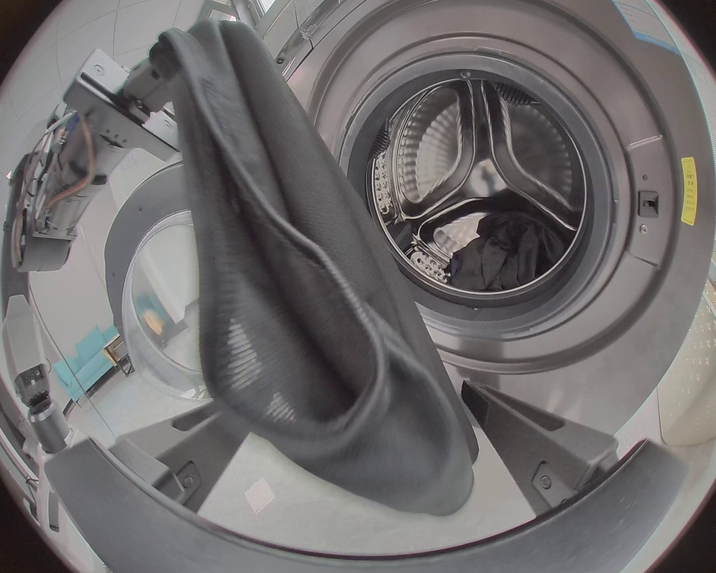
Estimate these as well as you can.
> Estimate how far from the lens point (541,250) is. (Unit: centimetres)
~23.1 cm
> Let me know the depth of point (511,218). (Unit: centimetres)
~26.6 cm
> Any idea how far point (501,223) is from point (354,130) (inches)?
~10.7 in
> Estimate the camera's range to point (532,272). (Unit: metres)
~0.232 m
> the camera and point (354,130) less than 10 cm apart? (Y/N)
N
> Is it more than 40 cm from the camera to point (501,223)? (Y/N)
N
